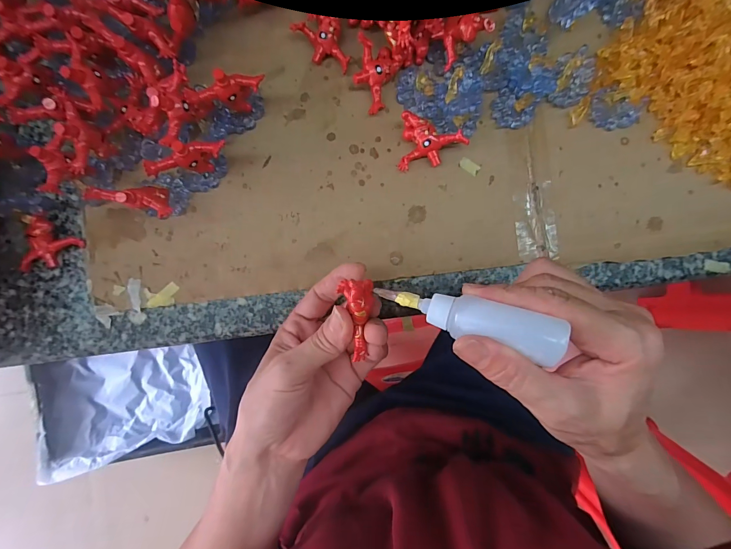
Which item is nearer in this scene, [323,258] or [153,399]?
[323,258]

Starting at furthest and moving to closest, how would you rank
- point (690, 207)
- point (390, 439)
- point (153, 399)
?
point (153, 399) > point (390, 439) > point (690, 207)

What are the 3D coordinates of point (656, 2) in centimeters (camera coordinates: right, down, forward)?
(20.8, -19.4, 25.2)

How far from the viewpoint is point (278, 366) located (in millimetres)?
205

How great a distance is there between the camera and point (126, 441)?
83.8 centimetres

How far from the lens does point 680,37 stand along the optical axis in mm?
240

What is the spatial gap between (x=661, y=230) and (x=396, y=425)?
27.9 cm

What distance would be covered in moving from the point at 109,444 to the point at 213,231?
865 millimetres

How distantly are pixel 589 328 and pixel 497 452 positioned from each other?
8.78 inches

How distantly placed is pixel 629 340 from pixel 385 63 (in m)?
0.230

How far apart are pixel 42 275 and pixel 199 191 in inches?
5.68

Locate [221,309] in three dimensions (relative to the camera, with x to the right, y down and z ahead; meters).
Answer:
(-0.112, 0.027, 0.274)

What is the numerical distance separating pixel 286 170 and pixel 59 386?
3.102 feet

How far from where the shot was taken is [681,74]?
0.245 metres

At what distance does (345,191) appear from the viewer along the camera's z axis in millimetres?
269

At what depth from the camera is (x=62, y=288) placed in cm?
27.9

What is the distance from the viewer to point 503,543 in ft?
0.645

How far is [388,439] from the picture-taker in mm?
345

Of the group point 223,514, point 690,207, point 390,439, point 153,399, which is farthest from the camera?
point 153,399

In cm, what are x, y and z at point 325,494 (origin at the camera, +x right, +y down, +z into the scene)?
(-3.8, 21.0, 33.8)

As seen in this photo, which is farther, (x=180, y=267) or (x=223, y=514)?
(x=180, y=267)

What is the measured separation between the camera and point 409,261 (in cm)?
26.7

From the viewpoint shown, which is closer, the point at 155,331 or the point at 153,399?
the point at 155,331
